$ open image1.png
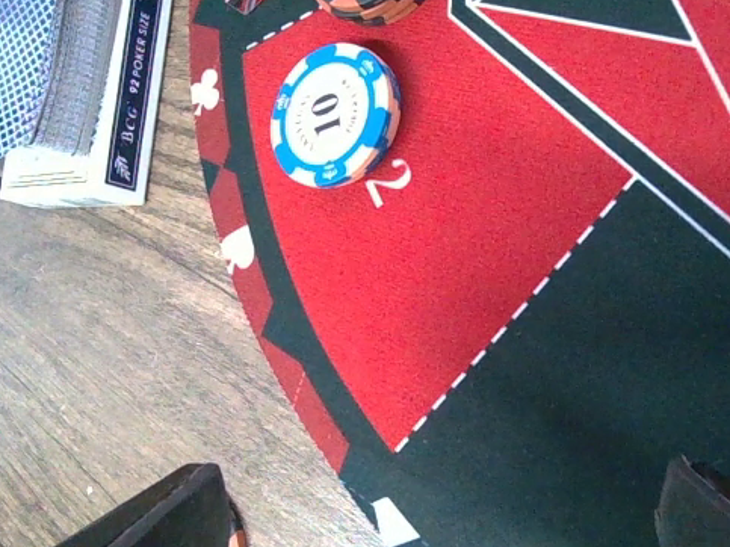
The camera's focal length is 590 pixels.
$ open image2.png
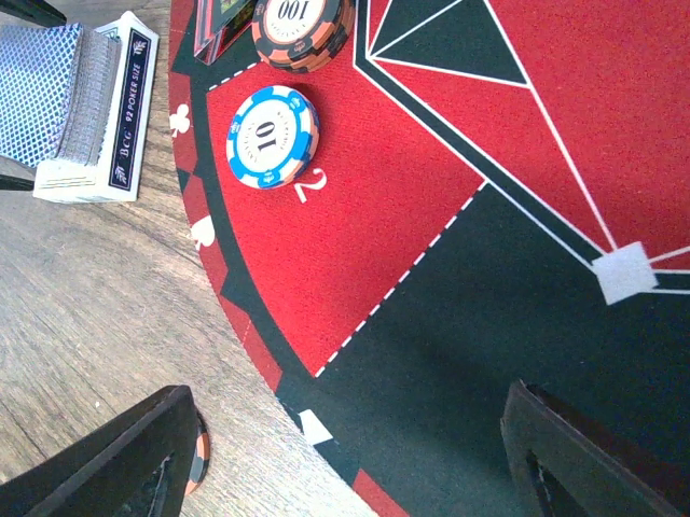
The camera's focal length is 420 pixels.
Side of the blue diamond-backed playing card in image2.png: left.
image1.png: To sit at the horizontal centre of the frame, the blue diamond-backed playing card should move right.
